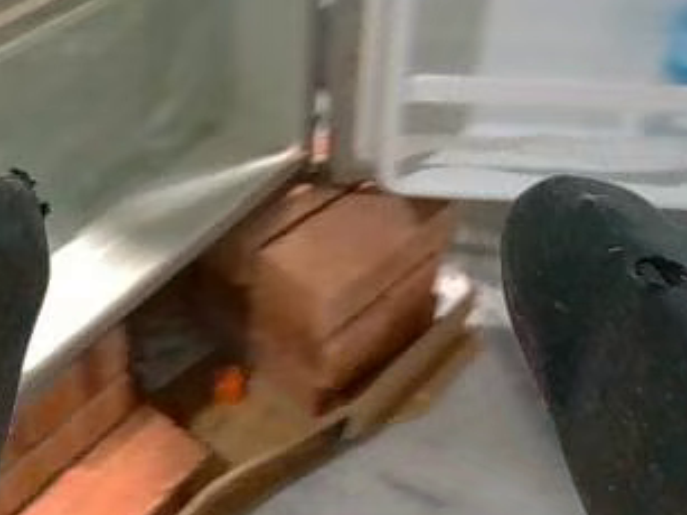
please estimate depth for the spot at pixel 468,448
100.3 cm.
Say the depth of the spot at pixel 130,366.
87.2 cm.
Say the depth of the spot at pixel 368,274.
91.5 cm.
Depth to the spot at pixel 359,68, please.
84.8 cm.
How far back is the spot at pixel 267,384 relative to the spot at pixel 146,254, as seen by the camera?
18.9 cm.
Estimate depth: the spot at pixel 193,115.
91.5 cm.
